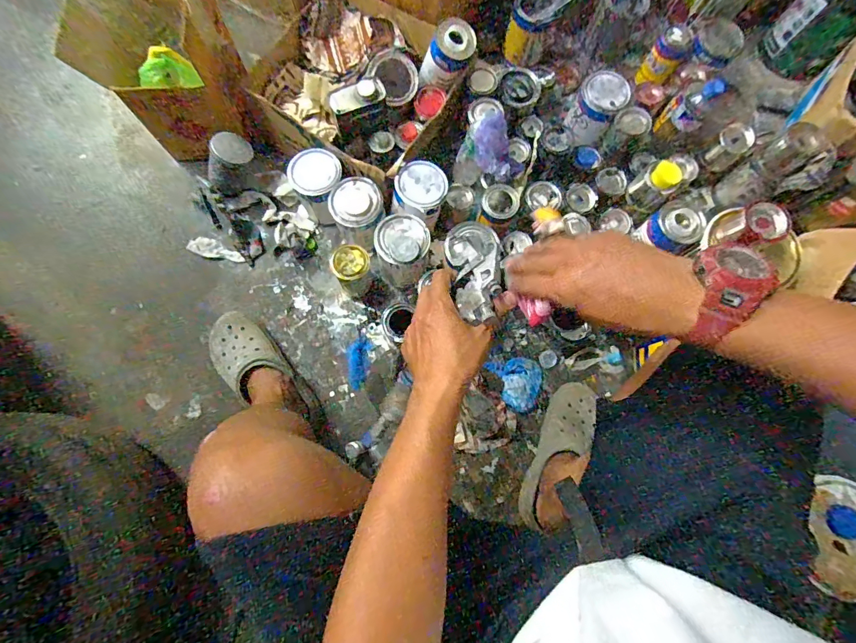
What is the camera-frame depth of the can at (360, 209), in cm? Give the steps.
Opposite edges: (365, 177), (365, 249)
Actual span parallel to the image plane ≈ 15.1 cm
Span in pixels = 249 - 177 = 72 px
Focal length ≈ 410 px
Depth = focal length × actual span / span in pixels = 410 × 15.1 / 72 = 86.0 cm
